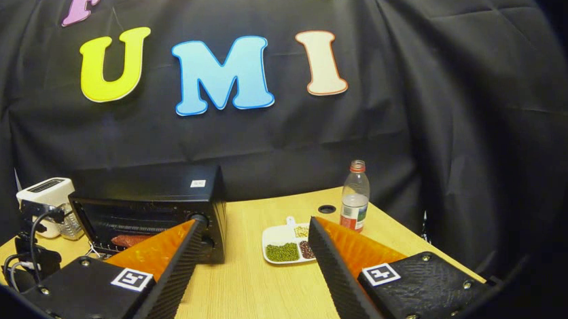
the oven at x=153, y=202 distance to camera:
321 mm
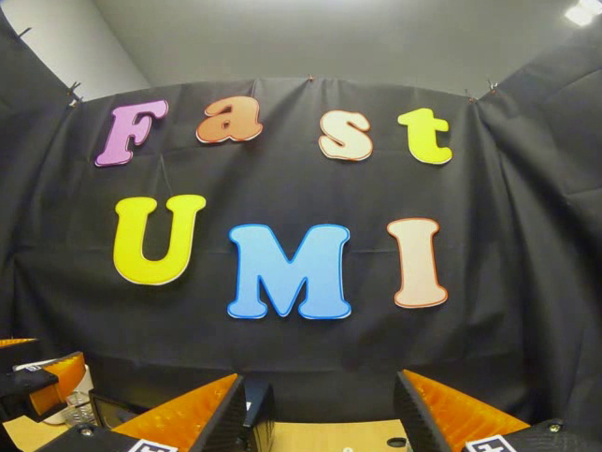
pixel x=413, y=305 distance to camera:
729 mm
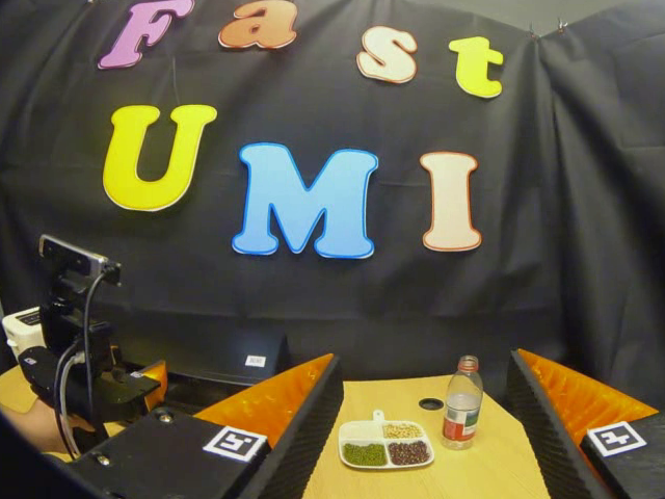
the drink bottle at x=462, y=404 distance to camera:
435 mm
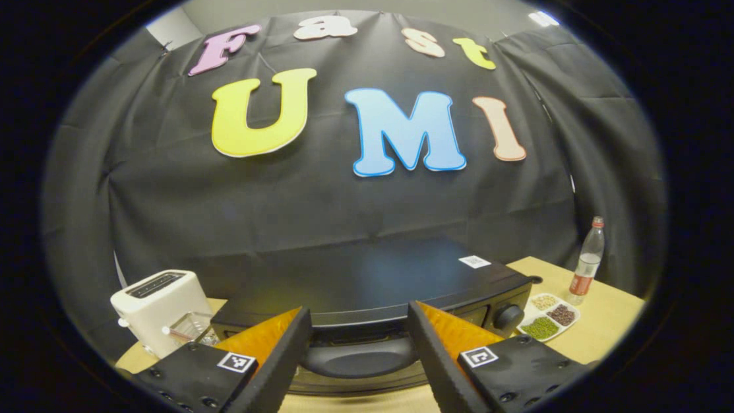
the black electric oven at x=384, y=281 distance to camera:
235 mm
